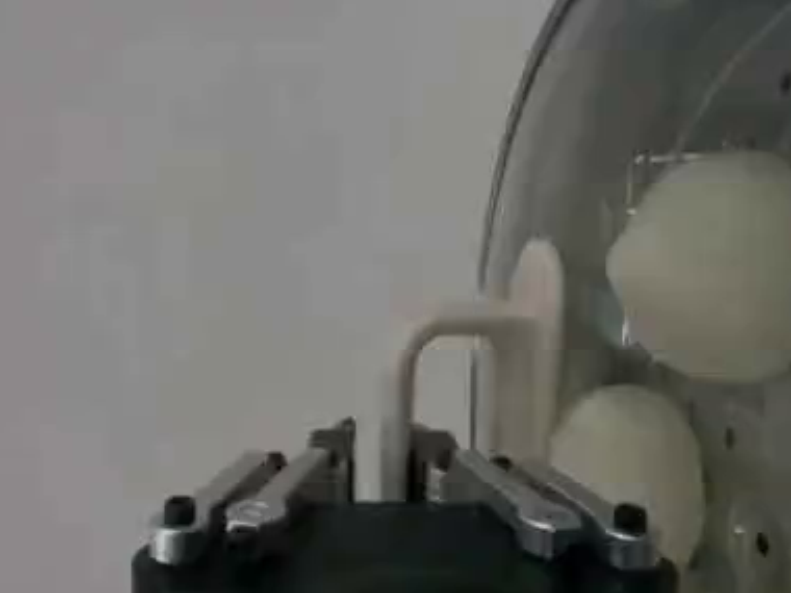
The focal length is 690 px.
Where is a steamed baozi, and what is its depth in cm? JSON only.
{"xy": [719, 265], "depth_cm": 20.7}
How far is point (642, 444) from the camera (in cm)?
26.9
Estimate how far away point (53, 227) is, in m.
0.505
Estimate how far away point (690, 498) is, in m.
0.255
